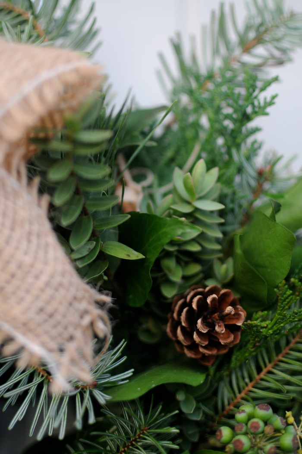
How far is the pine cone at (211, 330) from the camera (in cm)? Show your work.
Opposite edges: (207, 286), (207, 366)
Physical span: about 6.1 cm
Apparent span = 366 - 286 = 80 px
Focal length: about 350 px
Distance from the camera = focal length * physical span / apparent span = 350 * 6.1 / 80 = 26.7 cm
